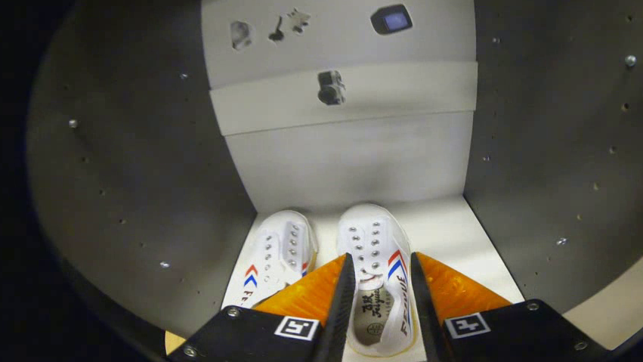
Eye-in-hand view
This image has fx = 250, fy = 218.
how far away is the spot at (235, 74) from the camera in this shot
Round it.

Approx. 26 cm.

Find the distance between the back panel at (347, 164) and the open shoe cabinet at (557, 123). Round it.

Approx. 24 cm.

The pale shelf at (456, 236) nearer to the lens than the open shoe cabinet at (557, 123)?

Nope.

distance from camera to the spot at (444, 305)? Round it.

Approx. 8 cm.

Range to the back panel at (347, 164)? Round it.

Approx. 32 cm.

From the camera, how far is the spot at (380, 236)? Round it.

Approx. 26 cm.

